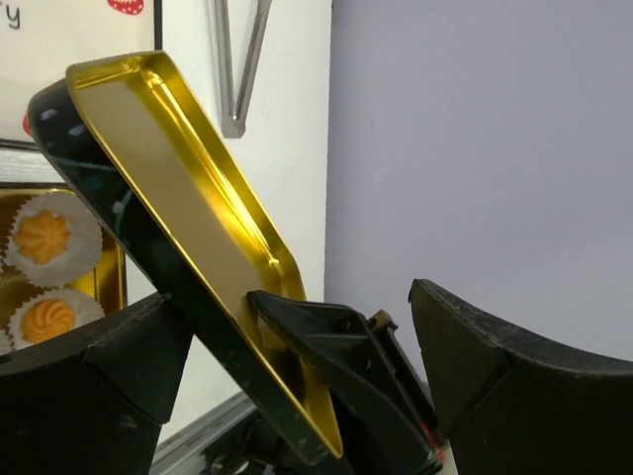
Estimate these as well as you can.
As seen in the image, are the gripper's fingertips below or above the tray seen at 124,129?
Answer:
below
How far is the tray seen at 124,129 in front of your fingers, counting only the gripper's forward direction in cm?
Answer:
4.6 cm
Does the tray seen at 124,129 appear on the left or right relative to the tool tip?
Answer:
left
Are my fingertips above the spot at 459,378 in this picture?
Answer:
yes
